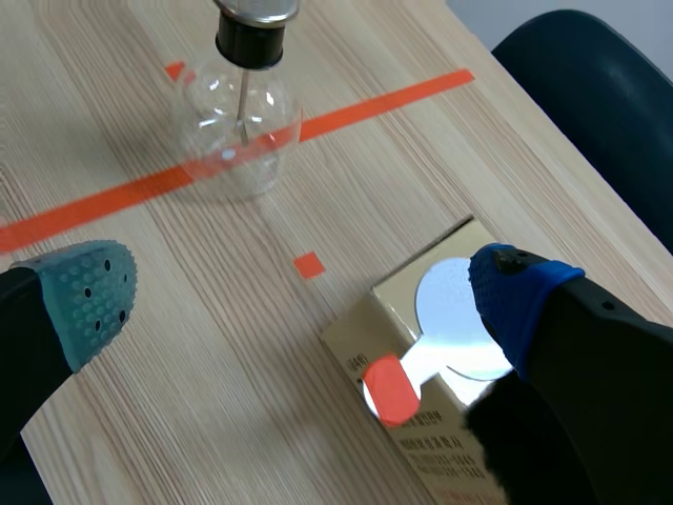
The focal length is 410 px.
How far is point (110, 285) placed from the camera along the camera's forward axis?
0.325 ft

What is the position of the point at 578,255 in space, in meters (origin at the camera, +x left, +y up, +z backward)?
(-0.239, -0.005, -0.414)

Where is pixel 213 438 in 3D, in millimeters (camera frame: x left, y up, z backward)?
(81, -118, -257)

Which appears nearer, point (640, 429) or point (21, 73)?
point (640, 429)

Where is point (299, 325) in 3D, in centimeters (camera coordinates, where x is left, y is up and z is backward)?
(3.2, -5.6, -30.4)

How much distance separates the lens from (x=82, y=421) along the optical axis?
241 millimetres

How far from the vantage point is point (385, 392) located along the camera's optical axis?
7.58 inches

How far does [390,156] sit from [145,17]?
0.273 meters

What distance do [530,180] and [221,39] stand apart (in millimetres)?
347

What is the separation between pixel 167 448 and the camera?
24.8cm

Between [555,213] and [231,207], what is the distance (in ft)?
1.082

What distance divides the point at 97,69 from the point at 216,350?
0.267 metres

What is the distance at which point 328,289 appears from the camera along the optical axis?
1.061 feet

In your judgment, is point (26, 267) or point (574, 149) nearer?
point (26, 267)

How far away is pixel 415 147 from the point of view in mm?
417

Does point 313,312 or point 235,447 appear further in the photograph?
point 313,312

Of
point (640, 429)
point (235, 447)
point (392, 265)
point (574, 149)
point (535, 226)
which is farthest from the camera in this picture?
point (574, 149)

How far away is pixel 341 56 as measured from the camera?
17.60 inches

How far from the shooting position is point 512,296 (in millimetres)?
94

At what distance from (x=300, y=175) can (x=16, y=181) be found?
21.0 centimetres

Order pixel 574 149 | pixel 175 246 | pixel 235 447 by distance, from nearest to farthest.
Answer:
pixel 235 447 → pixel 175 246 → pixel 574 149

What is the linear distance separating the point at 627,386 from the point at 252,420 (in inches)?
9.61

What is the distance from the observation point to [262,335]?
11.57 inches
